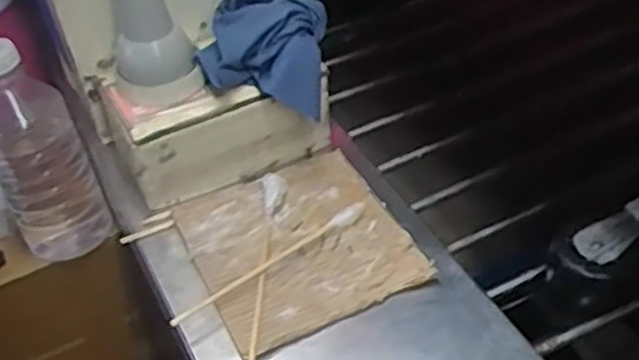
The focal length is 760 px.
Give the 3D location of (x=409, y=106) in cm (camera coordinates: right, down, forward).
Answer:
(10.4, -8.5, 89.2)

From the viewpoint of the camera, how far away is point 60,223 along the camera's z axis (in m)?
0.774

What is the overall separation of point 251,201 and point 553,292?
27.9 centimetres

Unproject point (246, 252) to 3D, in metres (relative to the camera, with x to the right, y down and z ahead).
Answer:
(-0.064, 0.063, 0.659)

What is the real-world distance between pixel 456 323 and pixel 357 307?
8.0 cm

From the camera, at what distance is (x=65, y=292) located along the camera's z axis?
0.806 metres

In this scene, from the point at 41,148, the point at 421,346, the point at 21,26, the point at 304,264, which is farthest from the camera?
the point at 21,26

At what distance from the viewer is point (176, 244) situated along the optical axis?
0.718 meters

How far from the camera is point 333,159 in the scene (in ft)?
2.416

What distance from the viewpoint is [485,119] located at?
34.57 inches

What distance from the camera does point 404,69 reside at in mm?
954

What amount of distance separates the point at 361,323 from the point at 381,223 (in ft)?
0.338

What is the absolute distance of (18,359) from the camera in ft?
2.778

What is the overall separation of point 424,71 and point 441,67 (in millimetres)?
24

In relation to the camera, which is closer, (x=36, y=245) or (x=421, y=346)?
(x=421, y=346)

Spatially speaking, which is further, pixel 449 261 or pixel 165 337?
pixel 165 337

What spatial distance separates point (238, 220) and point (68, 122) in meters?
0.218

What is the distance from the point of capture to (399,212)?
2.320ft

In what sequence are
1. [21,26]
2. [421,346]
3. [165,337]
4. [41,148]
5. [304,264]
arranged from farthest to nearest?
[165,337], [21,26], [41,148], [304,264], [421,346]

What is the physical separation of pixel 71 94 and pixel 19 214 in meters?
0.198

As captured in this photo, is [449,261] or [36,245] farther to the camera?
[36,245]

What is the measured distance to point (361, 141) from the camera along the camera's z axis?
2.780 feet

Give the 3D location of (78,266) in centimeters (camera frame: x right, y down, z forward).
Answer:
(-25.7, 9.2, 79.8)
